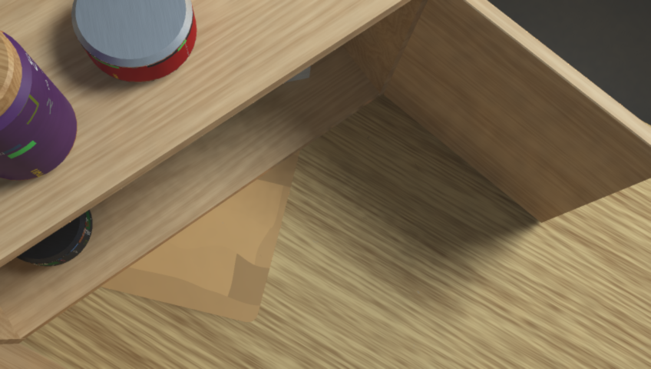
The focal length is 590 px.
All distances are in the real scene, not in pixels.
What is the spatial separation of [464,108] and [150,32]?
340 mm

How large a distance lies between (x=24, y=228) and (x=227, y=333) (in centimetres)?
28.7

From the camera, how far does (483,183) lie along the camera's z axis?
0.717 m

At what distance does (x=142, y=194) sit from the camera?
0.664 meters

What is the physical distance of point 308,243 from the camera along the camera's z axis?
0.681m

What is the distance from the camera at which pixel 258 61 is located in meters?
0.462

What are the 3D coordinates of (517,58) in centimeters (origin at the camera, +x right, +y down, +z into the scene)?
(16.2, -10.6, 50.3)

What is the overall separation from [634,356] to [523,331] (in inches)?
5.19

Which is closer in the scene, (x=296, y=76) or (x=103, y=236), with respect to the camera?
(x=103, y=236)

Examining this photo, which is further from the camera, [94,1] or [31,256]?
[31,256]

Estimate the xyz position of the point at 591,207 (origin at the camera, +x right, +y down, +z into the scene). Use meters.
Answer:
(0.323, 0.028, 0.722)

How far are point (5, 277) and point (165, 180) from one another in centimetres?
19.3

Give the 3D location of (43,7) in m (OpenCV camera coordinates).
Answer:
(-0.217, -0.136, 0.456)

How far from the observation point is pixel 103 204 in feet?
2.157

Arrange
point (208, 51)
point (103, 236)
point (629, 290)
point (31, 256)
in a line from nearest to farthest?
point (208, 51), point (31, 256), point (103, 236), point (629, 290)

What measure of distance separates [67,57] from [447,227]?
1.462 ft

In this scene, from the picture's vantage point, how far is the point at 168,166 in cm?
67.5

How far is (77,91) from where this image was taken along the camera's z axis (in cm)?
44.3

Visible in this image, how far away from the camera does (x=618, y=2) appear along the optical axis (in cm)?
174.2

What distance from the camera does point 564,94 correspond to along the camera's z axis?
0.497 meters

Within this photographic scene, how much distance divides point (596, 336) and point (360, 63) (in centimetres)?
42.0

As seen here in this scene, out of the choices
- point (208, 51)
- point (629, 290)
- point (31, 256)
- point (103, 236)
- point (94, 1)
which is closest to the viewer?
point (94, 1)
